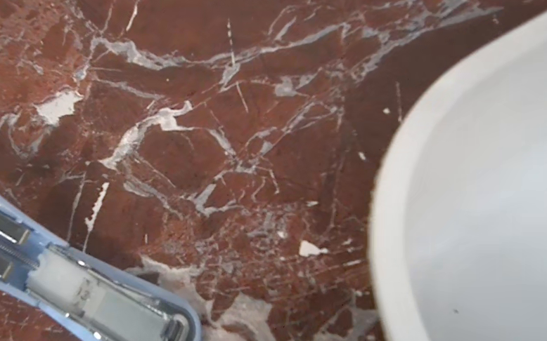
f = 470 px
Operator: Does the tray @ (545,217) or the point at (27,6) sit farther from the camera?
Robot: The farther one is the point at (27,6).
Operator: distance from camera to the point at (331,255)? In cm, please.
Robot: Somewhere near 16.5 centimetres.
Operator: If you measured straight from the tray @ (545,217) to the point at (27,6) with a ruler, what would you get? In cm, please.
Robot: About 22.4 centimetres.
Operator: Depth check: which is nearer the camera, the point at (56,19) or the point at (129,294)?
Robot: The point at (129,294).
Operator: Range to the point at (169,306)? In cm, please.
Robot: Roughly 15.4 centimetres from the viewpoint.
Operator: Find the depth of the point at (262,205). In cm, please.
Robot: Estimated at 17.2 centimetres.
